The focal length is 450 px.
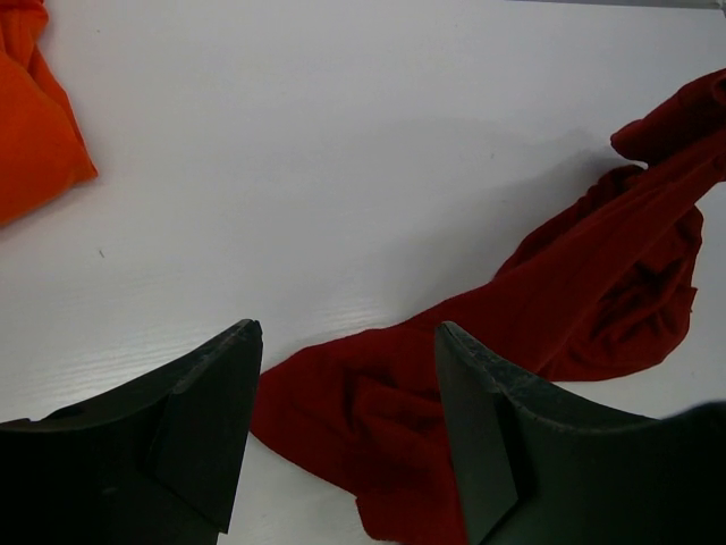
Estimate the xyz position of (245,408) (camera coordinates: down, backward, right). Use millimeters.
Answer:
(38, -131, -36)

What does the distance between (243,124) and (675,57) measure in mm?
563

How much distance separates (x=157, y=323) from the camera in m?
0.331

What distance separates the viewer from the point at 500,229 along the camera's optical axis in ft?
1.425

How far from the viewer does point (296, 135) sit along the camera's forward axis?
397 mm

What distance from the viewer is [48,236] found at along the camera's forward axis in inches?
12.75

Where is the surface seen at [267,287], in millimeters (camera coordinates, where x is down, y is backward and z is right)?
(7, -359, -80)

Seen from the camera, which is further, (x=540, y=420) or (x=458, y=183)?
(x=458, y=183)

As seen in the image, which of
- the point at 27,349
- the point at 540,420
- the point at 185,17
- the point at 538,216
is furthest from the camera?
the point at 538,216

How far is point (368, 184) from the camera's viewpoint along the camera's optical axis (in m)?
0.406

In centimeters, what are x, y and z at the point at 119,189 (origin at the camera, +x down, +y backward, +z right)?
(-7.0, -34.5, -19.3)

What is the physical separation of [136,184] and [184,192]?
0.036 meters

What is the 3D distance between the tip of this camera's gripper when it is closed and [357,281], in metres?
0.232

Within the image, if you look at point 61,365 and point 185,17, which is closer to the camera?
point 61,365

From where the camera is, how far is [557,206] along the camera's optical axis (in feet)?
1.510

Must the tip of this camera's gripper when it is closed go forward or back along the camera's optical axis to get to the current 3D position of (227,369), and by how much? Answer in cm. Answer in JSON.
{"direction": "back", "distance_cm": 3.6}

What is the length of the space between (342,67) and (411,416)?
32.6 centimetres

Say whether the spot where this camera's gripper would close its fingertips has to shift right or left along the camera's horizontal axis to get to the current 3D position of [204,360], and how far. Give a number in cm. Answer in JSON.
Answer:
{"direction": "left", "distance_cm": 3.2}

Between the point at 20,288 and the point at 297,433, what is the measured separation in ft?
0.728

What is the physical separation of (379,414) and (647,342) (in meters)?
0.272

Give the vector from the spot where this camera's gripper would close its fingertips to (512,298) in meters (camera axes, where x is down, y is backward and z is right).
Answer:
(-0.002, -0.185, 0.116)

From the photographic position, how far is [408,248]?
1.320 feet

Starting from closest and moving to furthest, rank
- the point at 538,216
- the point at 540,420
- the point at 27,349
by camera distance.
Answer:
the point at 540,420 < the point at 27,349 < the point at 538,216

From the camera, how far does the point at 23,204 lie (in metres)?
0.304

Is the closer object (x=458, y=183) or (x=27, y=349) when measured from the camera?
(x=27, y=349)

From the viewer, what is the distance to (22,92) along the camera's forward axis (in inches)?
11.24

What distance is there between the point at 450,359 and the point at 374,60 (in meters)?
0.397
